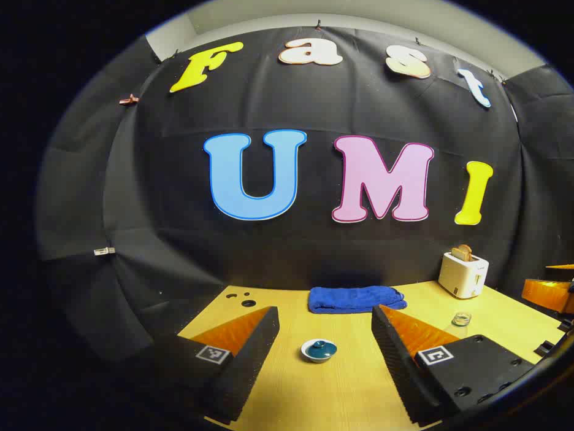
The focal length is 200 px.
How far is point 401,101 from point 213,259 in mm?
949

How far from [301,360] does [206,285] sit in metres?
0.545

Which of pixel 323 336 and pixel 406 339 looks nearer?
pixel 406 339

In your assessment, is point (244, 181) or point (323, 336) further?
point (244, 181)

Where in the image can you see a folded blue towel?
(355, 299)

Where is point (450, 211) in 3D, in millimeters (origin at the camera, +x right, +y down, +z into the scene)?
(606, -24, 549)

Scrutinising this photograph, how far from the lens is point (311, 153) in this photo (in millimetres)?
572

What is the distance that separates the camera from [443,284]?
569 millimetres

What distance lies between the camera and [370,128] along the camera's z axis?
0.529 metres

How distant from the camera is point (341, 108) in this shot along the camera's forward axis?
0.527 meters

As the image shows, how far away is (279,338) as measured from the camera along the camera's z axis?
443mm

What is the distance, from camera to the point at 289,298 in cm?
68.3

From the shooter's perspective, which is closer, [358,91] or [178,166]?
[358,91]

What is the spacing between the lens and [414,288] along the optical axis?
632 mm

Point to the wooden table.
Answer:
[327, 393]

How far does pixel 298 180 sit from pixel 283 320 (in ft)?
1.646

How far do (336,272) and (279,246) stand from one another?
0.234m

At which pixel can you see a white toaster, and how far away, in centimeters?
(463,274), 45.3 centimeters

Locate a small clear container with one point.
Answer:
[461,318]

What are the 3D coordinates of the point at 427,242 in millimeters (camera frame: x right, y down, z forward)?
(520, 115, 593)

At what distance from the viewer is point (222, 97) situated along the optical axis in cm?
55.7
